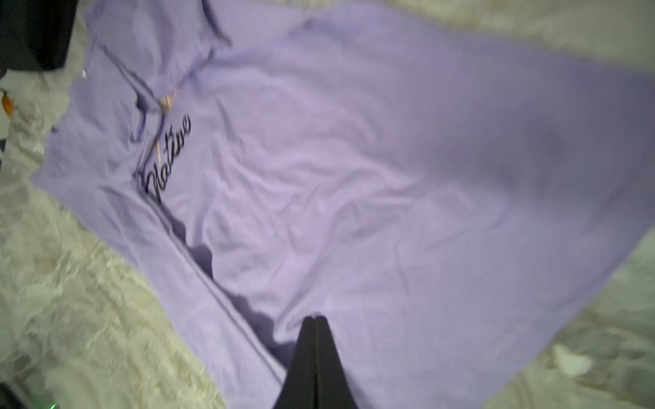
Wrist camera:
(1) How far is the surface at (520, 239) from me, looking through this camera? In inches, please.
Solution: ~6.8 in
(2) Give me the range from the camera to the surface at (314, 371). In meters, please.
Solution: ~0.066 m
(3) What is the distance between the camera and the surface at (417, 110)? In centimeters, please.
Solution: ~19.8 cm
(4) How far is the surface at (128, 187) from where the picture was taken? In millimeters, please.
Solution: ~296 mm
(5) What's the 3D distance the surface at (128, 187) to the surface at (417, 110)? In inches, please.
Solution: ~13.8 in
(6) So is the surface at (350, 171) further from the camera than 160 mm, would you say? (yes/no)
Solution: yes
